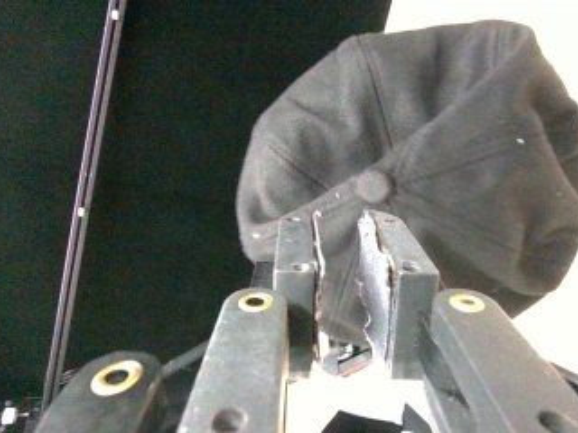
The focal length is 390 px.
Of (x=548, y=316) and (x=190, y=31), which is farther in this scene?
(x=190, y=31)

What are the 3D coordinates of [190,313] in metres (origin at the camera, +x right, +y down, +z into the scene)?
(-0.337, 0.333, 1.361)

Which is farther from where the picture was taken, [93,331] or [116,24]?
[93,331]

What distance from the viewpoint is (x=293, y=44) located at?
4.071 feet

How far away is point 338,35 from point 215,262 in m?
0.860

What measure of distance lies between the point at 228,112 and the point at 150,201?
0.363 meters

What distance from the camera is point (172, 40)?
3.678 ft

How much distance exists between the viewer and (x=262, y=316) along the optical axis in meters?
0.070

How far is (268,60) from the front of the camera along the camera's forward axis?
123.0cm

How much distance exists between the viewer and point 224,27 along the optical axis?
3.808ft

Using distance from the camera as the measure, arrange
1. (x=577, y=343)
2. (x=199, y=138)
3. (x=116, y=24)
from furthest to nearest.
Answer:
(x=199, y=138) > (x=116, y=24) > (x=577, y=343)

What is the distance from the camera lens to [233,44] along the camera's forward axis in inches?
46.55

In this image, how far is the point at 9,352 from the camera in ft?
3.817

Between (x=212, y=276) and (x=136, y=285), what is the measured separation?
9.52 inches

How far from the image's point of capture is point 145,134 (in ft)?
3.806

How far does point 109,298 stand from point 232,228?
441 mm

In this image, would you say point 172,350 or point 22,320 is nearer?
point 22,320

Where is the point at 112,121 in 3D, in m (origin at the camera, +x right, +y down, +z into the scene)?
(-0.495, -0.267, 1.119)

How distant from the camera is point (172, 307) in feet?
4.371

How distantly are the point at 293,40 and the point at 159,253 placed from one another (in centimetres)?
79.9

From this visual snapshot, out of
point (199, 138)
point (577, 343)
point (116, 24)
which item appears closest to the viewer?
point (577, 343)

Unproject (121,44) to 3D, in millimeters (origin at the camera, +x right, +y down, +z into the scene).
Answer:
(-453, -470, 1078)

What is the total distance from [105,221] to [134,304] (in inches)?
11.51
